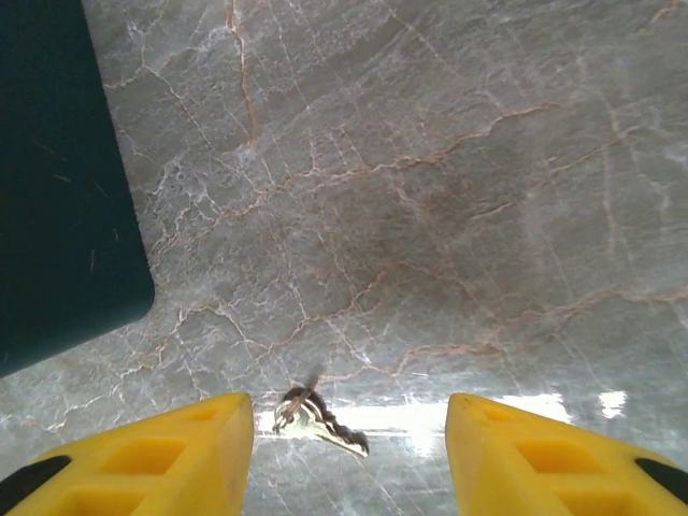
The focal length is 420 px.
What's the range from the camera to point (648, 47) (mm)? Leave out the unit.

96

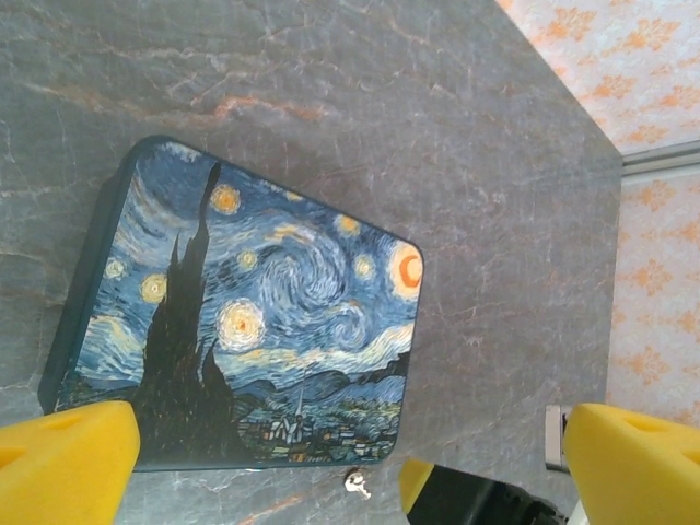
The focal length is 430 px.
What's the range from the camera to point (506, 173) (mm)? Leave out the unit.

474

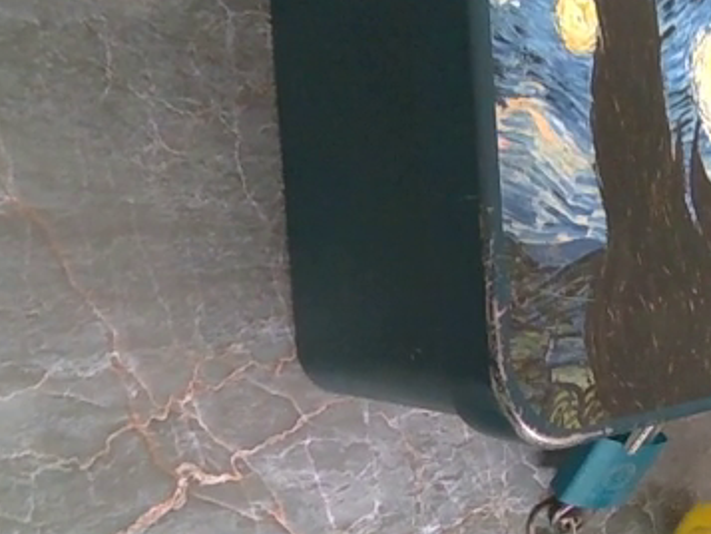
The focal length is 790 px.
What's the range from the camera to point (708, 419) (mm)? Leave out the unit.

256

